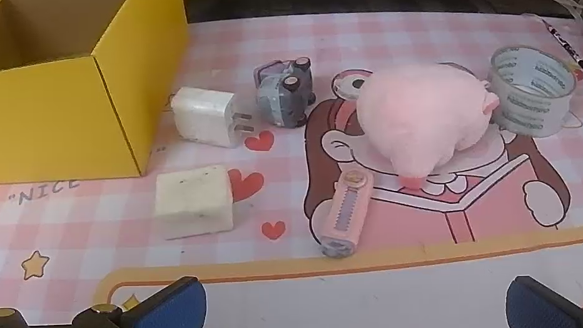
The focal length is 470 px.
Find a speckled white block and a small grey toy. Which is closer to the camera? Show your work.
Speckled white block: at (196, 201), depth: about 30.4 cm
Small grey toy: at (283, 91), depth: about 36.9 cm
Comparison: 30.4 < 36.9
Answer: speckled white block
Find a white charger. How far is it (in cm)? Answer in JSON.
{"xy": [204, 116], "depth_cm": 35.5}
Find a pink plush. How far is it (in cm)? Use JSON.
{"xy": [423, 123], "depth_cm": 31.6}
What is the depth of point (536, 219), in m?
0.333
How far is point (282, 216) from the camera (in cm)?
33.3
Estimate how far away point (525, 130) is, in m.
0.394
